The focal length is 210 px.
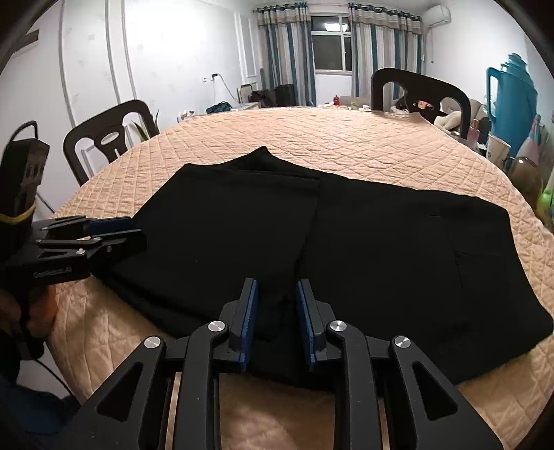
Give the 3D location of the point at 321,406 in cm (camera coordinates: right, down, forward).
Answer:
(2.4, 9.0, 8.1)

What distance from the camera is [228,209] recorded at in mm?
189

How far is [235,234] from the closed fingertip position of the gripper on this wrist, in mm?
58

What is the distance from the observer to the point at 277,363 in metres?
0.090

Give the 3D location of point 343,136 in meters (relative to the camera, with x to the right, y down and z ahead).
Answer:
(0.129, -0.180, 0.356)

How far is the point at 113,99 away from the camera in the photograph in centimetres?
105.0

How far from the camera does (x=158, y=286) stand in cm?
13.0

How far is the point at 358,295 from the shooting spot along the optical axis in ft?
0.379

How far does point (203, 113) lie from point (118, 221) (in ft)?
8.351

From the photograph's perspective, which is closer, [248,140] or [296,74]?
[248,140]

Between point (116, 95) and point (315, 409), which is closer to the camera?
point (315, 409)

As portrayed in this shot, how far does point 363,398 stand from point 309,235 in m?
0.122

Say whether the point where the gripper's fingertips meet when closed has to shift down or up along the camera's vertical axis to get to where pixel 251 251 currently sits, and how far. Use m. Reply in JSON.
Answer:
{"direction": "up", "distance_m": 0.023}

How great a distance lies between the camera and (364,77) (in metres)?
3.027

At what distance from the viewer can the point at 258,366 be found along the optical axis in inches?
3.53

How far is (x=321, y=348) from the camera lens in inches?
2.71

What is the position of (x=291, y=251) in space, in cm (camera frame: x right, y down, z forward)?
(1.1, 1.3, 14.5)

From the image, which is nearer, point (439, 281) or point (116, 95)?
point (439, 281)

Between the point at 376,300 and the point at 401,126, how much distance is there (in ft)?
1.693

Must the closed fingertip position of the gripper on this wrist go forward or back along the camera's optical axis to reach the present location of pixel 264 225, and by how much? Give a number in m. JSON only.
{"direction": "forward", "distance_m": 0.039}

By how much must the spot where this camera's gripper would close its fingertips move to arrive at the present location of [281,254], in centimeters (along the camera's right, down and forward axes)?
(0.4, -2.1, 1.5)

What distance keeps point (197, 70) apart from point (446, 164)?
2705mm

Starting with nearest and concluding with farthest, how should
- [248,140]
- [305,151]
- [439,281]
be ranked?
[439,281] → [305,151] → [248,140]

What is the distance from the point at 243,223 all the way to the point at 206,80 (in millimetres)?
2807

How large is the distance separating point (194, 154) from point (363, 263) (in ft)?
1.134

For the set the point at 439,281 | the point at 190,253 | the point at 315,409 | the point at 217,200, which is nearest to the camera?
the point at 315,409

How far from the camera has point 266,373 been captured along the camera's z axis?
8.7 cm
